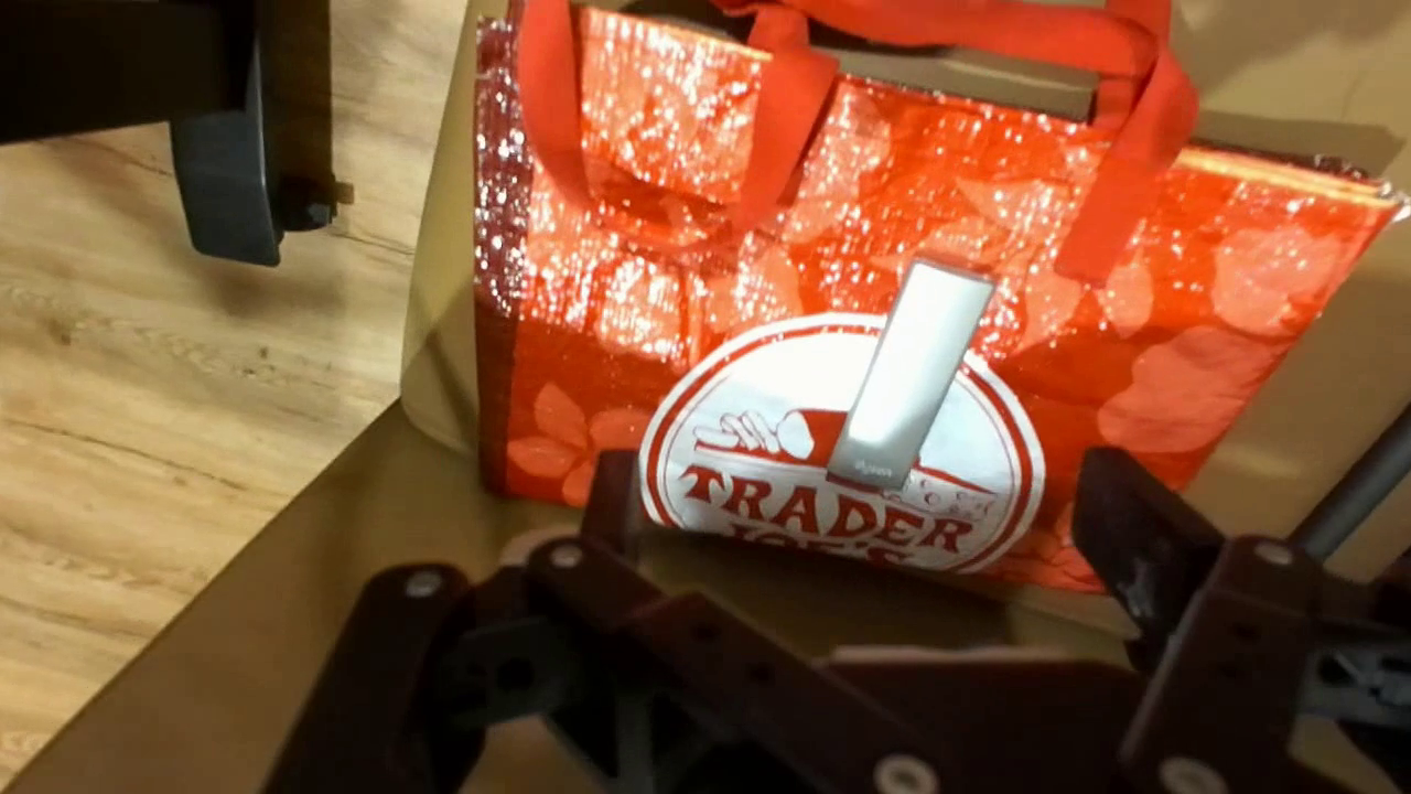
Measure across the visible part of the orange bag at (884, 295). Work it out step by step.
Real span ≈ 29.6 cm
Endpoints: (476, 295), (1331, 295)
Span in the image = 1331 − 476 = 855 px
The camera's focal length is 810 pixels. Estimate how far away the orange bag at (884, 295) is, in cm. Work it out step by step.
Depth = focal length × real span ÷ span in the image = 810 × 29.6 ÷ 855 = 28.0 cm
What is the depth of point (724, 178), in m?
0.275
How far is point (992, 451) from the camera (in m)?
0.311
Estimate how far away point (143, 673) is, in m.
0.239
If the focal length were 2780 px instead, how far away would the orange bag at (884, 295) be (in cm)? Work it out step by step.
Depth = focal length × real span ÷ span in the image = 2780 × 29.6 ÷ 855 = 96.2 cm
